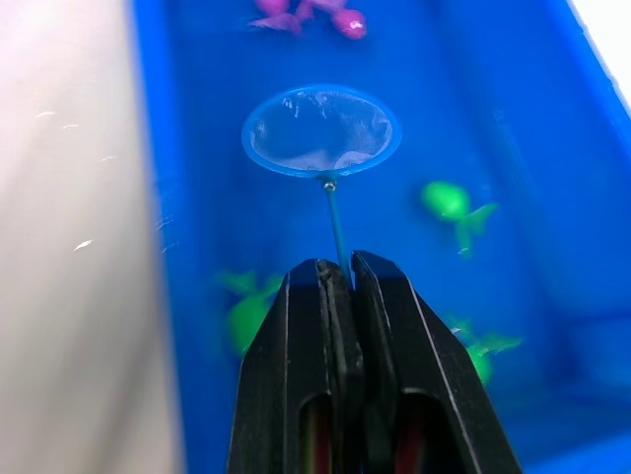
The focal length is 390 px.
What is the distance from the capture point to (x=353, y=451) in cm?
6.2

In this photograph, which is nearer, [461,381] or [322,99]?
[461,381]

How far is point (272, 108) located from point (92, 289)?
0.428 ft

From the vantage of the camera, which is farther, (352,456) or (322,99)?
(322,99)

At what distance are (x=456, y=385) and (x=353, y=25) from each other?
0.23 meters

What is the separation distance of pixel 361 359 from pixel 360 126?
13.8cm

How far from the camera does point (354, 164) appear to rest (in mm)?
172

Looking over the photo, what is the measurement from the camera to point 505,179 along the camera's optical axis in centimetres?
22.2

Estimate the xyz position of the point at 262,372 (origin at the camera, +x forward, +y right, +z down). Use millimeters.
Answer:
(60, -8, 22)

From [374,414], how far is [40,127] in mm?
253

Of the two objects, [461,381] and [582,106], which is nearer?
[461,381]

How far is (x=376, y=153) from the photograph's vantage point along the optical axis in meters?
0.17

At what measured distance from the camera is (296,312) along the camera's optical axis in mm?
67

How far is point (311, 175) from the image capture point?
0.560 feet

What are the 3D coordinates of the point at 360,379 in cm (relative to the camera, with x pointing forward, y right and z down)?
(6.1, 0.7, 2.3)

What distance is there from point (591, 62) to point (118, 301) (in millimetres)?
256

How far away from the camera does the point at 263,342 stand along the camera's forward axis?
6.5 cm

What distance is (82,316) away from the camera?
0.19 metres

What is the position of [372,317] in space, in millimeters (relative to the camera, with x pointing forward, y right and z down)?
(68, 10, 15)

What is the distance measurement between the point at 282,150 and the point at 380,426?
0.444 ft

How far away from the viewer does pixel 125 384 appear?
0.603 feet
